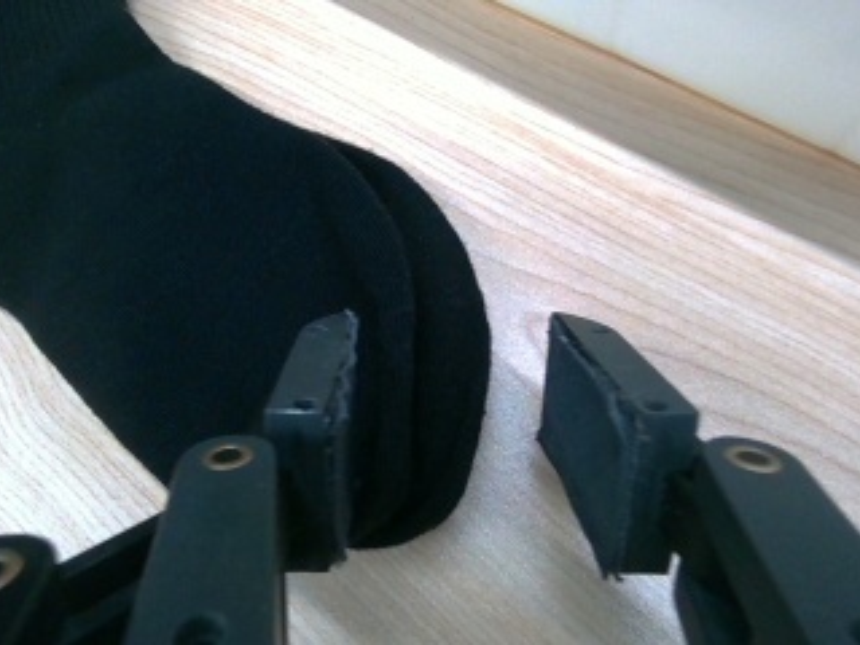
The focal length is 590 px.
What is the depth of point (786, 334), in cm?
12.1
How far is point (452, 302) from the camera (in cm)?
10.9
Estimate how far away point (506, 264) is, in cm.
13.5
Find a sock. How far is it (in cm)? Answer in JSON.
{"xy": [167, 227], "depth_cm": 13.6}
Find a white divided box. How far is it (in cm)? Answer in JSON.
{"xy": [847, 71], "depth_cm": 11.5}
